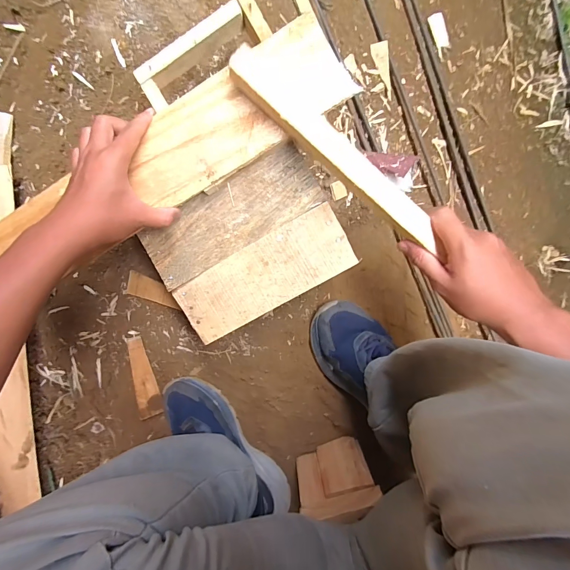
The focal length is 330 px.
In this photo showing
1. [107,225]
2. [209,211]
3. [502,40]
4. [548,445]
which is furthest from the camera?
[502,40]

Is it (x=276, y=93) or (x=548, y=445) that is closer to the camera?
(x=548, y=445)

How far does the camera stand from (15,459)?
0.567 meters

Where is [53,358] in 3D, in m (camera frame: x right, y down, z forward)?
(-0.444, 0.139, 0.580)

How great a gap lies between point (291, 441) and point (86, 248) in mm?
444

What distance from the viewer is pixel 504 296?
0.334m

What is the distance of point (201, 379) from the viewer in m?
0.592

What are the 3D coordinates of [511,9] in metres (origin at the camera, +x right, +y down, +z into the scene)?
(0.360, -0.445, 0.574)

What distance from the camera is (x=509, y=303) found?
0.332 metres

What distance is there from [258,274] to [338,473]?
1.051 feet

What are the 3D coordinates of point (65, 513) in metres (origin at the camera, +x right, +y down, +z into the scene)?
(-0.159, 0.165, 0.220)

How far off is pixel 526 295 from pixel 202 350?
17.67 inches

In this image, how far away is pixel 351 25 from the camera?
520 millimetres

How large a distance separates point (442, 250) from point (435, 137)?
0.316 m

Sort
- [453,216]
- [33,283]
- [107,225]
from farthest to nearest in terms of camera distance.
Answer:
[453,216] > [107,225] > [33,283]

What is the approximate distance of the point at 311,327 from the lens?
1.673ft

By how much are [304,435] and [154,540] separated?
1.152 ft

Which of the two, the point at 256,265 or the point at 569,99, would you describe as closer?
the point at 256,265

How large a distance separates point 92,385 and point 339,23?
0.723 m

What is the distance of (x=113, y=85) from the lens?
0.460 meters

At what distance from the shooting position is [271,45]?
1.095ft

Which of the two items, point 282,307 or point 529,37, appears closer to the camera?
point 282,307

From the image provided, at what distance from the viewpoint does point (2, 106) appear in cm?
50.3
